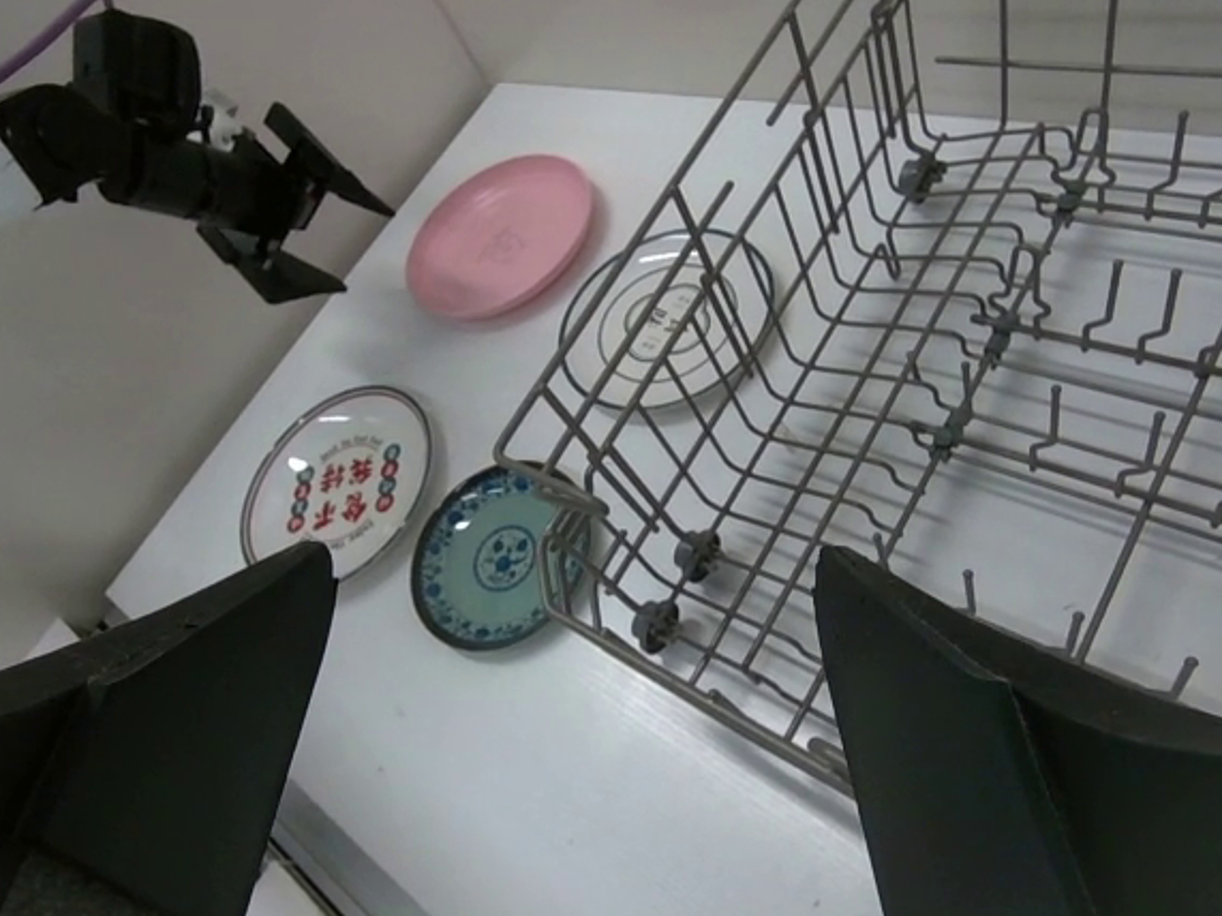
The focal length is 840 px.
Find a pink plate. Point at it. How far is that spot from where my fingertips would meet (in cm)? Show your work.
Where the fingertips would meet: pixel (569, 562), depth ≈ 14.9 cm
Pink plate: pixel (510, 225), depth ≈ 82.3 cm
Forward = object depth − fingertip depth = 82.3 − 14.9 = 67.4 cm
Right of the fingertips ≈ -8.5 cm
Down from the fingertips ≈ -24.3 cm
Total distance = √(forward² + right² + down²) = √(67.4² + (-8.5)² + (-24.3)²) = 72.1 cm
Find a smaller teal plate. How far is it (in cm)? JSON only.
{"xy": [478, 583], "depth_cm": 62.4}
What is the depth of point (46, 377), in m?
0.73
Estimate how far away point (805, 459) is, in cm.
56.6
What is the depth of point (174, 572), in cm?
78.0
